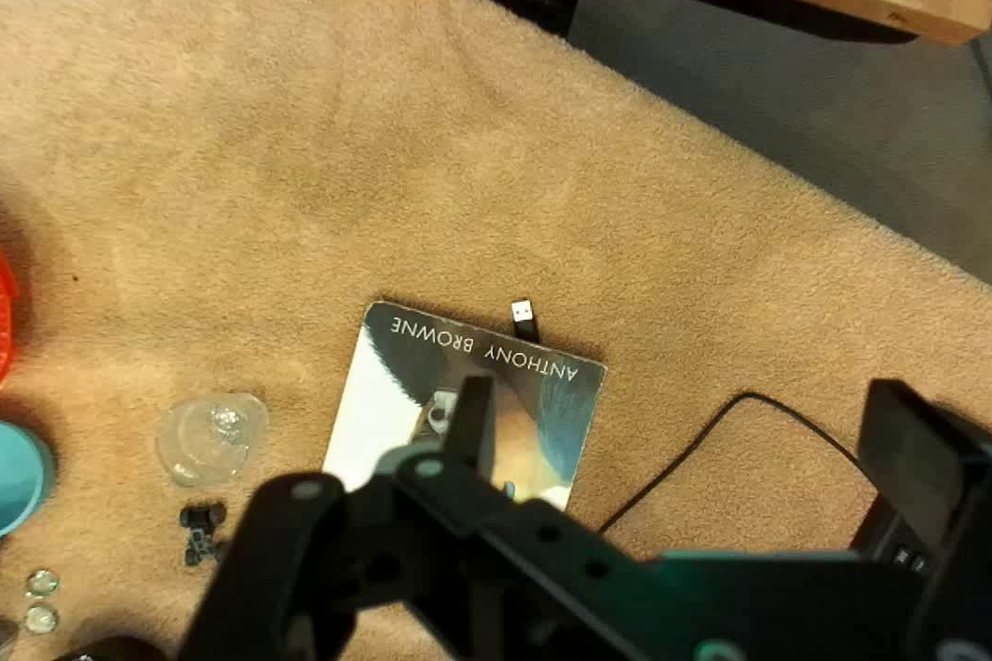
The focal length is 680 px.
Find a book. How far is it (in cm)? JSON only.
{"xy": [418, 350], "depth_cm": 44.1}
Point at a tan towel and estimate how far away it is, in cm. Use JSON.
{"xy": [249, 159], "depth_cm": 43.5}
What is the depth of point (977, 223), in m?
1.261
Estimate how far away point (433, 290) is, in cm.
45.1
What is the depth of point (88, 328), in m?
0.434
